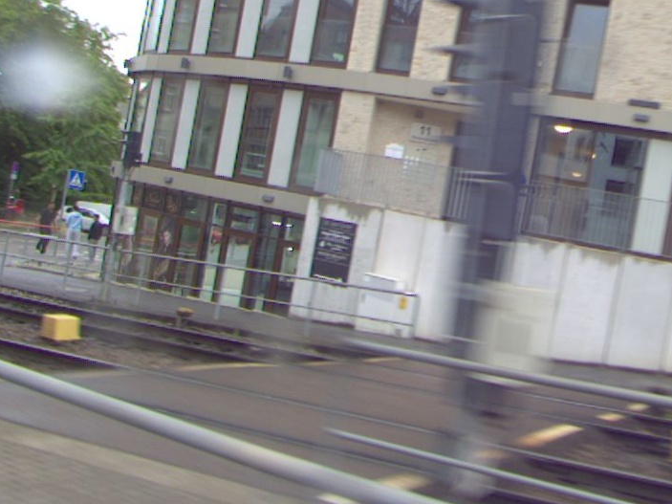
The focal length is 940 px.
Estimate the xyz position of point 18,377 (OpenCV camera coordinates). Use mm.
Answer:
(-3172, 1233, 10280)

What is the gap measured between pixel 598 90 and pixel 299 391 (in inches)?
439

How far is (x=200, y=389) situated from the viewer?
367 inches

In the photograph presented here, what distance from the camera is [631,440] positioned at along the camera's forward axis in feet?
31.3

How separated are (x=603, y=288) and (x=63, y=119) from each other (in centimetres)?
4947

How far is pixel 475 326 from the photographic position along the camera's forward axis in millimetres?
4994

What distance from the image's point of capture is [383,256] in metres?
18.6

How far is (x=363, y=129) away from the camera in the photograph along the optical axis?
21308 millimetres

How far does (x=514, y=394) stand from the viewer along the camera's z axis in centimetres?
472

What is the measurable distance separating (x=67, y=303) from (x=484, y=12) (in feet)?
47.5

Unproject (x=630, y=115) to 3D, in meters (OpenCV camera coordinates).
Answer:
(5.84, -2.63, 18.11)

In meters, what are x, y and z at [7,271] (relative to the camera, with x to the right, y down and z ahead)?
(-7.84, 0.46, 24.61)

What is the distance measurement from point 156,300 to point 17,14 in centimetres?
4568

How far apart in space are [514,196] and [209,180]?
1984 cm

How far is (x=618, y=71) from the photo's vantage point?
18.3 m

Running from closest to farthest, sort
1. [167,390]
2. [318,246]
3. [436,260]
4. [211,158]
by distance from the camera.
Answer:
[167,390]
[436,260]
[318,246]
[211,158]

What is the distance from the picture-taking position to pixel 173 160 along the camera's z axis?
25.3 metres

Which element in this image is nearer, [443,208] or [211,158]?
[443,208]

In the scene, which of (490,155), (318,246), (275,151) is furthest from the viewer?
(275,151)

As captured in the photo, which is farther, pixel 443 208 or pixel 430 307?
pixel 443 208

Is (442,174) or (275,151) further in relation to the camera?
(275,151)

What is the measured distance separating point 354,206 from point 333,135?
1750 millimetres

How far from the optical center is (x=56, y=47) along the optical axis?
62.0m
